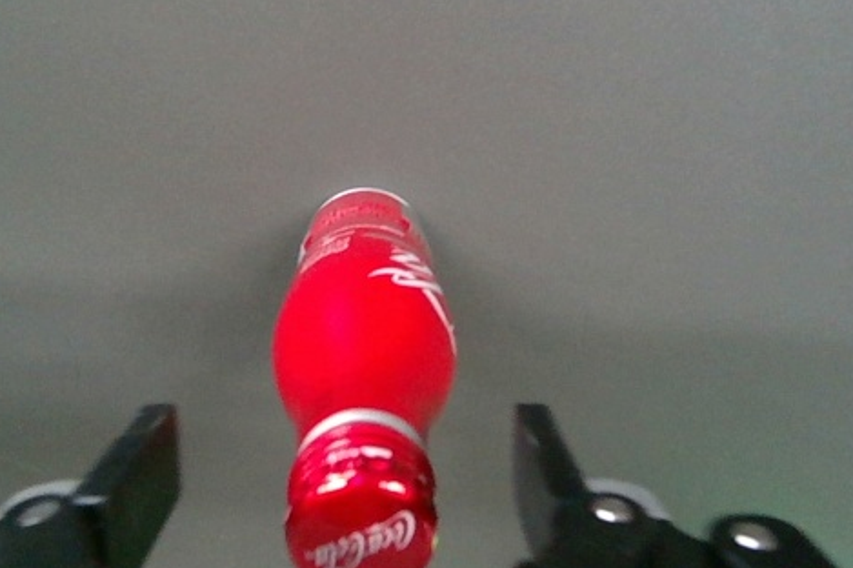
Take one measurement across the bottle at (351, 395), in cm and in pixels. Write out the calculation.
Real span ~ 3.9 cm
Edge pixels: (280, 395), (448, 395)
Span in pixels = 448 - 280 = 168 px
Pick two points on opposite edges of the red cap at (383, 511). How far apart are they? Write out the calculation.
Real span ~ 2.7 cm
Edge pixels: (288, 511), (435, 511)
Span in pixels = 435 - 288 = 147 px
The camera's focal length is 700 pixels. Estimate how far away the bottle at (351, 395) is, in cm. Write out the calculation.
Distance = focal length * real span / span in pixels = 700 * 3.9 / 168 = 16.2 cm
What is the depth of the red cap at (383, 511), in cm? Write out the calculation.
Distance = focal length * real span / span in pixels = 700 * 2.7 / 147 = 12.9 cm
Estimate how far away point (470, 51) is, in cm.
28.3
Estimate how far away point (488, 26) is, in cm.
28.1
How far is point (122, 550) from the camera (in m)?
0.119
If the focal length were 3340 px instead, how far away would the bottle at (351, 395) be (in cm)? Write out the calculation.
Distance = focal length * real span / span in pixels = 3340 * 3.9 / 168 = 77.5 cm
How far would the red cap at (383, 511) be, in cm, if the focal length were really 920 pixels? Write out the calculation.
Distance = focal length * real span / span in pixels = 920 * 2.7 / 147 = 16.9 cm
